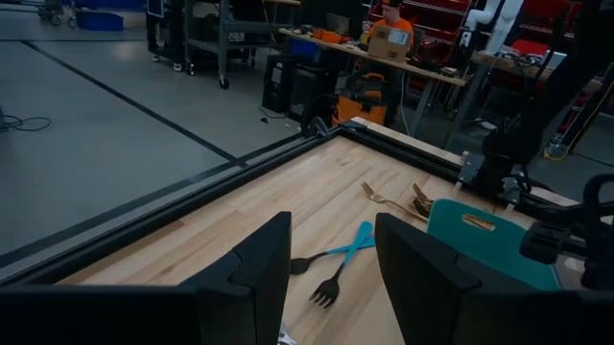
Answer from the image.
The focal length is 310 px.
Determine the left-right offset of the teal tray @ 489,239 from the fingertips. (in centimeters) right by 25.6 cm
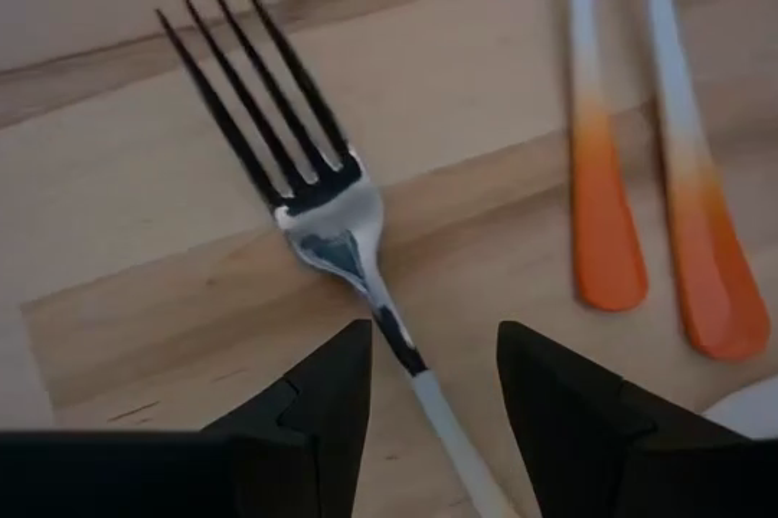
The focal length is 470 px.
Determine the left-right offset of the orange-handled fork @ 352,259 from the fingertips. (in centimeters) left by 2.2 cm
